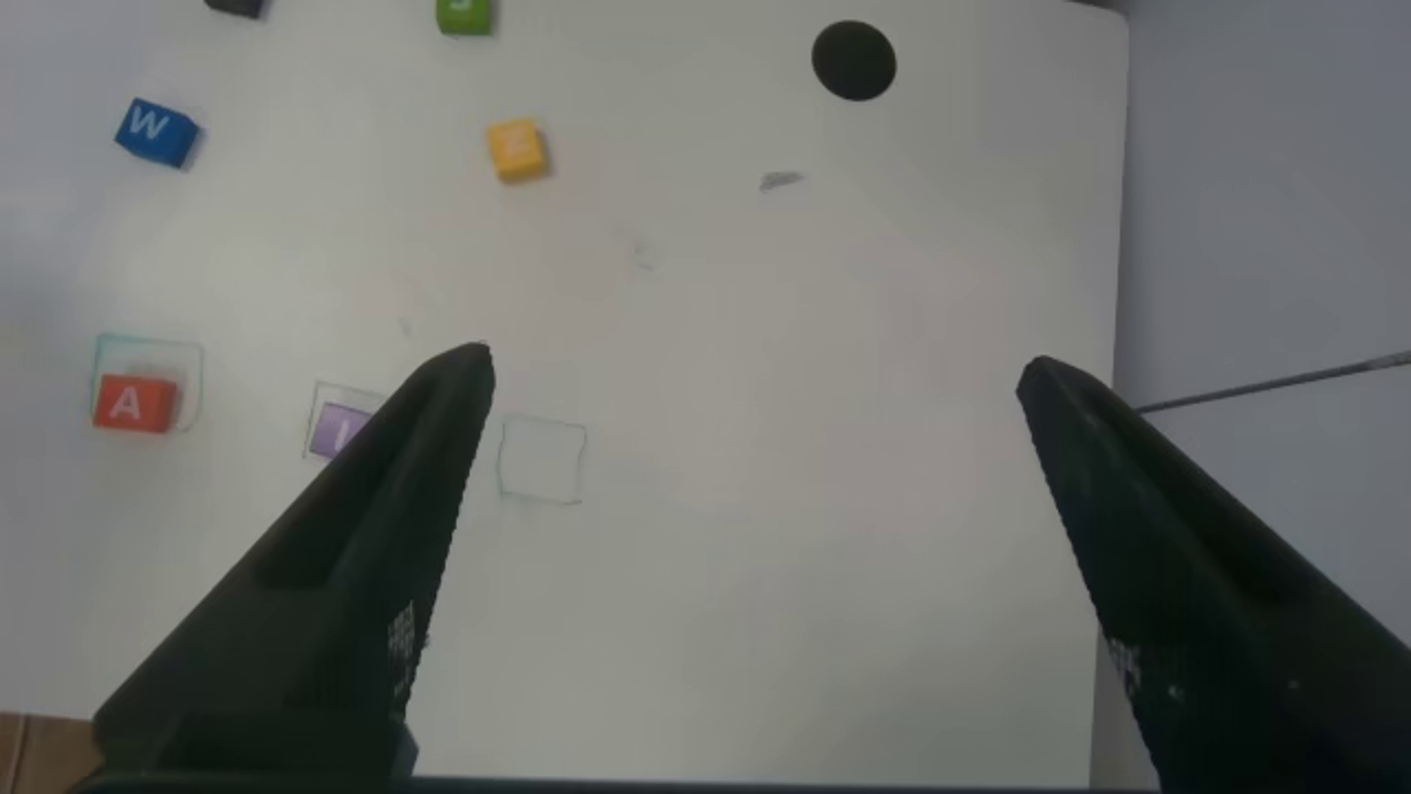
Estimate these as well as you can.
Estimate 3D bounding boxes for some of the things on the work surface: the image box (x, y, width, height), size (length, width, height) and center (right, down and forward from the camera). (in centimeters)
- red letter block: [93, 375, 83, 57], [3.5, 2.8, 1.6], [-31.8, 0.4, 39.7] cm
- blue letter block: [115, 99, 83, 69], [3.4, 3.1, 1.7], [-32.2, -15.3, 41.9] cm
- yellow letter block: [487, 119, 60, 64], [3.3, 3.1, 1.8], [-11.6, -15.0, 44.4] cm

